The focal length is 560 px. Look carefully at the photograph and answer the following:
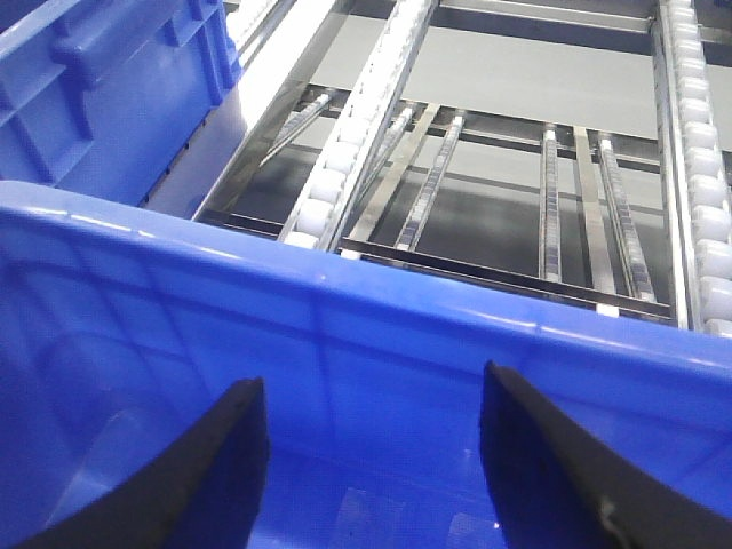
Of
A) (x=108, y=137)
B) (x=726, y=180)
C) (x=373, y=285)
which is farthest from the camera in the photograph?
(x=726, y=180)

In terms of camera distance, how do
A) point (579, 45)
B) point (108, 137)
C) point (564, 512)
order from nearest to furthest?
point (564, 512) → point (108, 137) → point (579, 45)

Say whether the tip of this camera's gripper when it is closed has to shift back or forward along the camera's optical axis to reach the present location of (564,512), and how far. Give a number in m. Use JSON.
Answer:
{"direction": "back", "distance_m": 0.042}

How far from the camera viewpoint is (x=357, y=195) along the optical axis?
0.43m

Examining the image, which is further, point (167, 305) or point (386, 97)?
point (386, 97)

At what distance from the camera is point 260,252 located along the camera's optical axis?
18.8 cm

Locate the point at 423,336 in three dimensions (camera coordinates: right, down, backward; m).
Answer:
(0.020, 0.025, -0.184)

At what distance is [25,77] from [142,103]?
104 mm

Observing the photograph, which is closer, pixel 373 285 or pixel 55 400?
pixel 373 285

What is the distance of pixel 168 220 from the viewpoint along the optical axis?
0.646 feet

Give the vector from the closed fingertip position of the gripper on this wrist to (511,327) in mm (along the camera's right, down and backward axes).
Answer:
(42, -12, -55)

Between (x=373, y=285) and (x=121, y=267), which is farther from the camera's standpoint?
(x=121, y=267)

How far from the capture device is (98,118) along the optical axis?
34.8 centimetres

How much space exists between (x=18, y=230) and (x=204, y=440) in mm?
162

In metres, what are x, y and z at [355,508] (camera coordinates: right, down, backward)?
(-0.004, 0.125, -0.286)

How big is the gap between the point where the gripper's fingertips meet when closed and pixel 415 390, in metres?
0.10

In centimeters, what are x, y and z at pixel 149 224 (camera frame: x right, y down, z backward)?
(-7.4, -1.3, -19.6)

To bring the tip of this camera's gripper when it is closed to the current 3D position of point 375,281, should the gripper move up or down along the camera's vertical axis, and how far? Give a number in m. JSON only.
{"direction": "up", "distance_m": 0.025}

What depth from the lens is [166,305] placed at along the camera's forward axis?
0.718 ft

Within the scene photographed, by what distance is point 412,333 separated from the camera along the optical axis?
0.607ft

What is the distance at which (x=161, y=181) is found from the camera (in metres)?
0.43

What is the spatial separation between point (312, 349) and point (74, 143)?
219 millimetres

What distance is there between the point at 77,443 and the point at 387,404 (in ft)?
0.57

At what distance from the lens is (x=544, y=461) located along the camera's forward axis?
82 mm

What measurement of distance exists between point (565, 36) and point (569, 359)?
0.69m

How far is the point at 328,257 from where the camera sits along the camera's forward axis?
0.19 m

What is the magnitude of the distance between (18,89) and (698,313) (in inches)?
16.08
